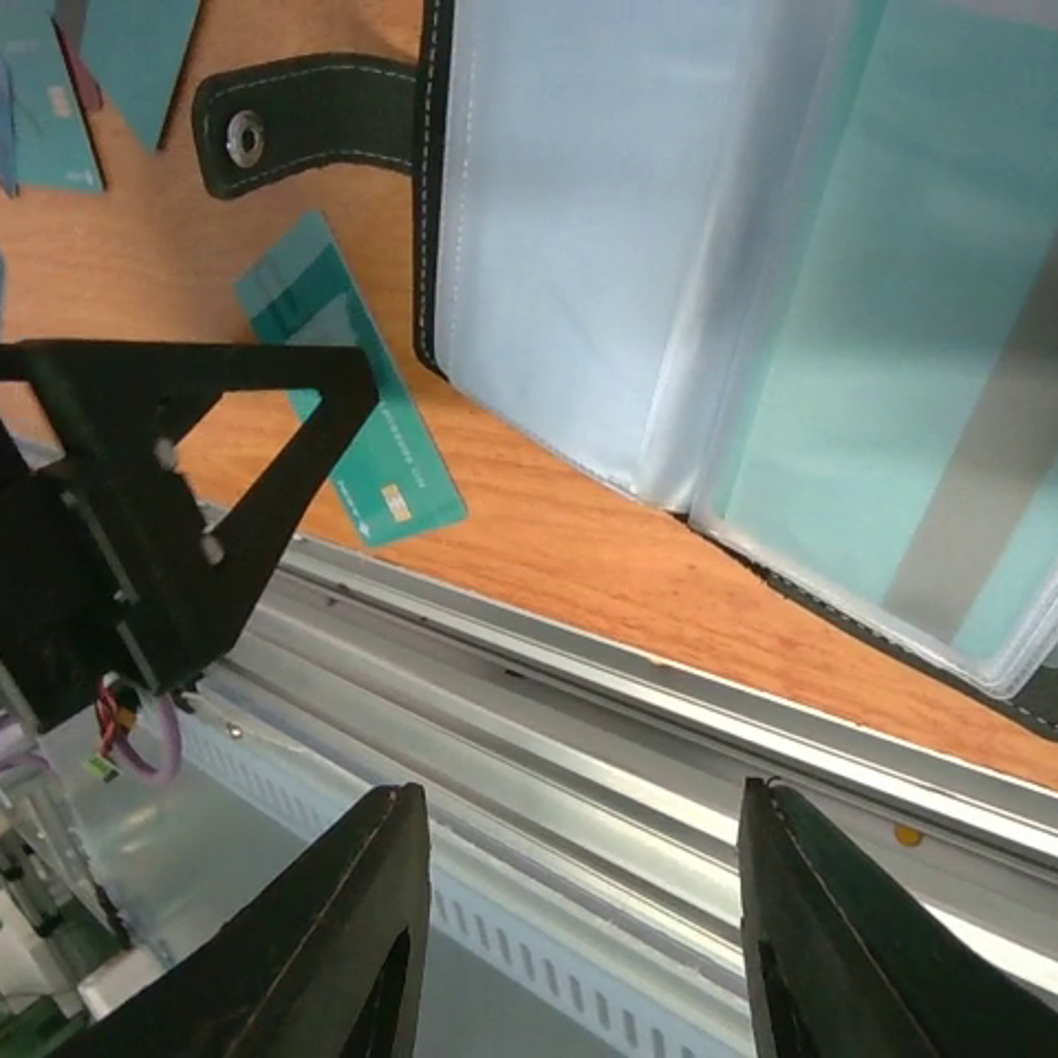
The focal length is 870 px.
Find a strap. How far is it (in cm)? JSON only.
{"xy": [292, 115], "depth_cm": 16.5}
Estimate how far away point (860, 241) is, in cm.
12.2
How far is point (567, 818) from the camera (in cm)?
25.2
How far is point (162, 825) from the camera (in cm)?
55.6
